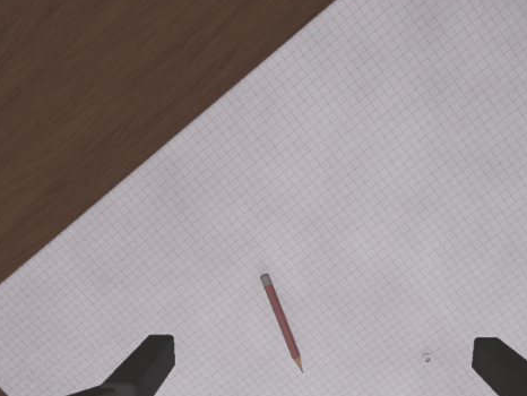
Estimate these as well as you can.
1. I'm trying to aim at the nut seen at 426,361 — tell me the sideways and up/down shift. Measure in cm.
12.8cm to the right, then 12.9cm down
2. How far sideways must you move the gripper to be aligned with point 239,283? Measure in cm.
7.1cm to the left
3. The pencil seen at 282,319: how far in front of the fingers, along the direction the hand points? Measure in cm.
23.5cm
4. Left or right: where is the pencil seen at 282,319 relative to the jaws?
left
